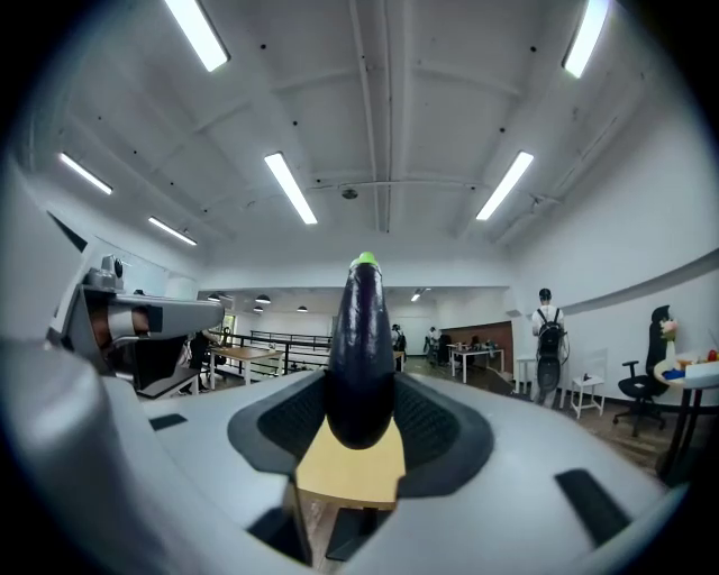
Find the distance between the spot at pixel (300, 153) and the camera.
2.08 meters, roughly.

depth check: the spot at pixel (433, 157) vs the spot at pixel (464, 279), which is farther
It's the spot at pixel (464, 279).

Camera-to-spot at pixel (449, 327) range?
The camera is 6.03 meters from the spot at pixel (449, 327).

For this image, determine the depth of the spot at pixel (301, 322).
About 6.00 meters.

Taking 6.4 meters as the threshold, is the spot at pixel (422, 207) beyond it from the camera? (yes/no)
no

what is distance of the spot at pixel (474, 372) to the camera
That's 4.30 meters.

